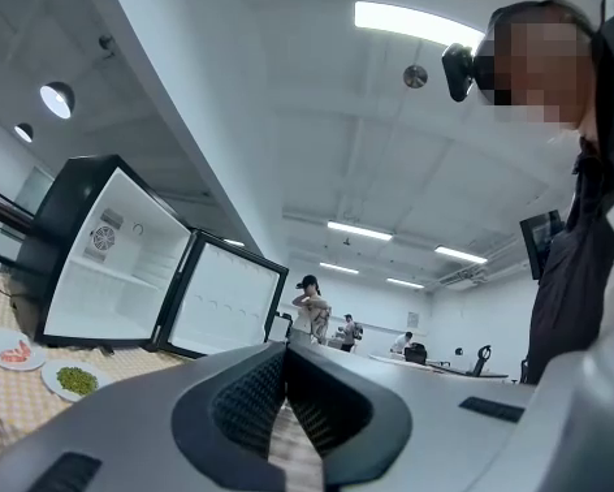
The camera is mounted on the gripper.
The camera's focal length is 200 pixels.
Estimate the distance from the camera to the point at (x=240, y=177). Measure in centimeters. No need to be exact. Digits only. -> 249
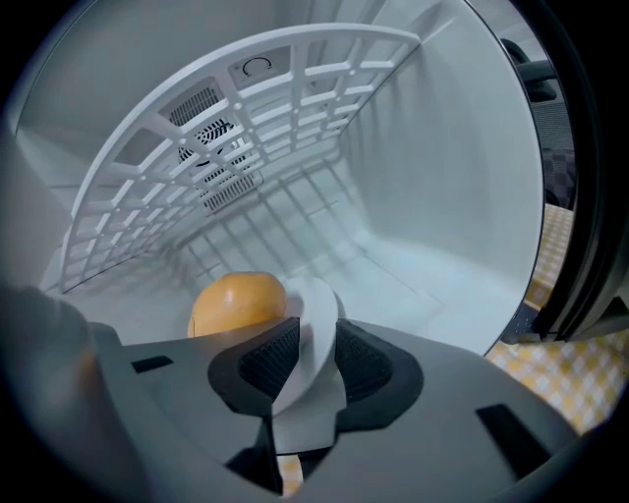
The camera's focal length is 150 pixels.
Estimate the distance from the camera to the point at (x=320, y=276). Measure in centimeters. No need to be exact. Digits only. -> 21
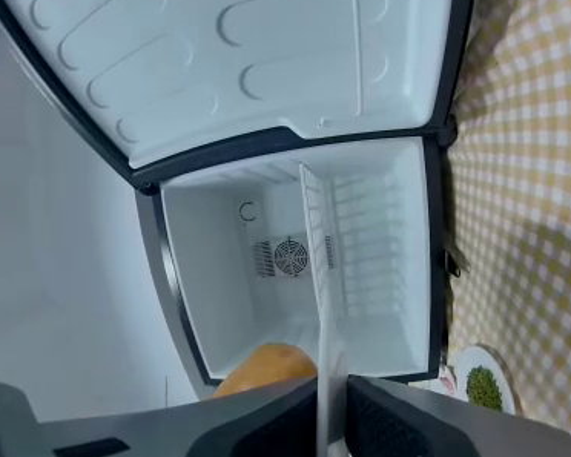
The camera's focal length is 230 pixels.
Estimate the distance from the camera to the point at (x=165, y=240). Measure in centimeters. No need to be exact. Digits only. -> 41
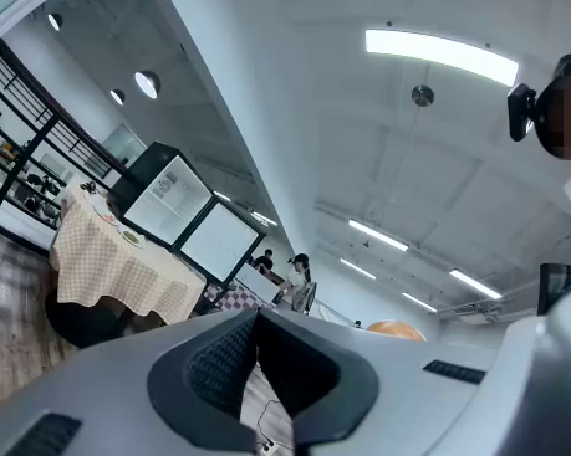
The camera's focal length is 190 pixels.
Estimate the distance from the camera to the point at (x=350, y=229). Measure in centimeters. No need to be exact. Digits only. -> 532
